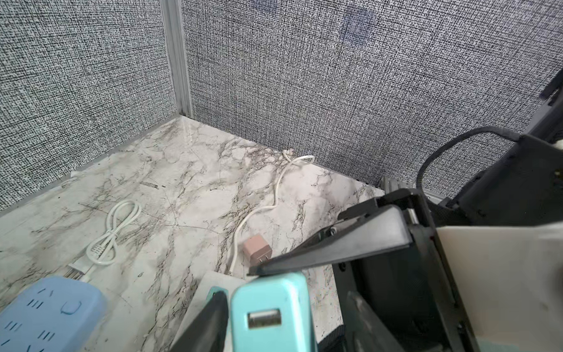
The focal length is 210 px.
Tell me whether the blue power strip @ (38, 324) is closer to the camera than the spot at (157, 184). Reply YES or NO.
YES
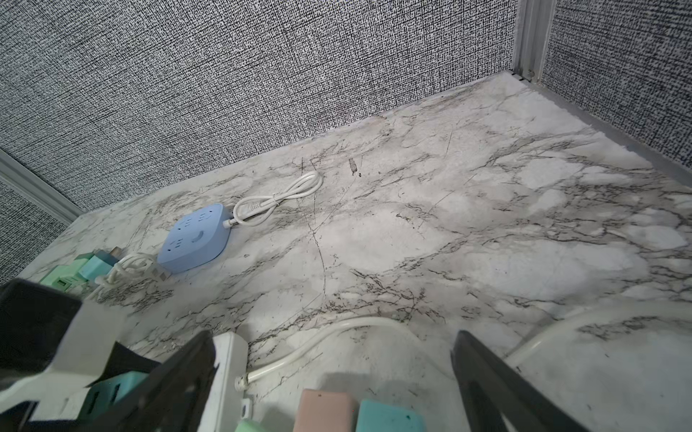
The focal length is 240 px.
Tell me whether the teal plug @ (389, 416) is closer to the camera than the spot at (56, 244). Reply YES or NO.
YES
